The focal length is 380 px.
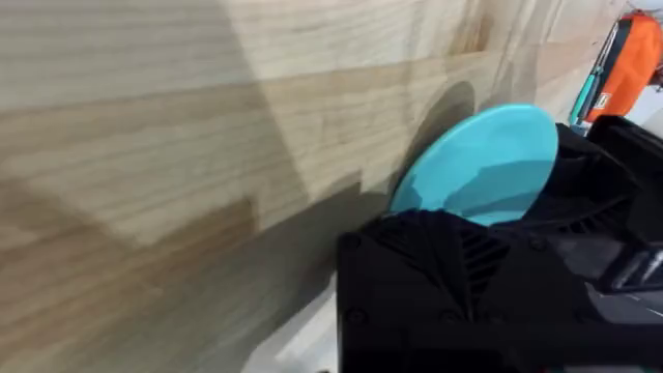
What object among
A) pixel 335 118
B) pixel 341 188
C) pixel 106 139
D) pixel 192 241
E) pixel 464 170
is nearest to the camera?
pixel 106 139

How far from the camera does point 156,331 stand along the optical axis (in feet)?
0.33

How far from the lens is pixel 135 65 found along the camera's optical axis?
6.7 cm

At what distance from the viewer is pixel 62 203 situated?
6.7cm

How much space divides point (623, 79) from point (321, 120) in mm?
973

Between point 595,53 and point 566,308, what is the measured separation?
0.79m

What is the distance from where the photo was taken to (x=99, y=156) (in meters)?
0.07

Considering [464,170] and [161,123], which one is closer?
[161,123]

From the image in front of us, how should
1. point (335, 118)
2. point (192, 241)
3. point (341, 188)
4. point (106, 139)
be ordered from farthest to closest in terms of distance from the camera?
point (341, 188) > point (335, 118) > point (192, 241) > point (106, 139)

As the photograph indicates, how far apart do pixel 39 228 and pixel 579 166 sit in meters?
0.28

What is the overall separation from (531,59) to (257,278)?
30.4 cm

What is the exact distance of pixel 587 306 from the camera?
0.13m

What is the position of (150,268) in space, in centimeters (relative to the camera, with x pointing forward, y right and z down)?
(8.9, -4.2, 1.9)

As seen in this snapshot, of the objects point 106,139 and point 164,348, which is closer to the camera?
point 106,139

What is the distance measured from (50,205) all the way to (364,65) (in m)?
0.10

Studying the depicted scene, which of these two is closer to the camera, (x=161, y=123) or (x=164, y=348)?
(x=161, y=123)

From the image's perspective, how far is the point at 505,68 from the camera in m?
0.26

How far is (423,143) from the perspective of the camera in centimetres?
17.2

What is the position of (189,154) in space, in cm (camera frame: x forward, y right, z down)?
(8.4, -3.1, -0.8)

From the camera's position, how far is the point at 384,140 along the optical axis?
0.16m

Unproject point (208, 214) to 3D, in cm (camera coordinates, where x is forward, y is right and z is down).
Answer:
(9.7, -3.1, 0.6)

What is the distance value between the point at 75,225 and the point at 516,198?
20.6 centimetres

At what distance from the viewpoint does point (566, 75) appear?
524mm
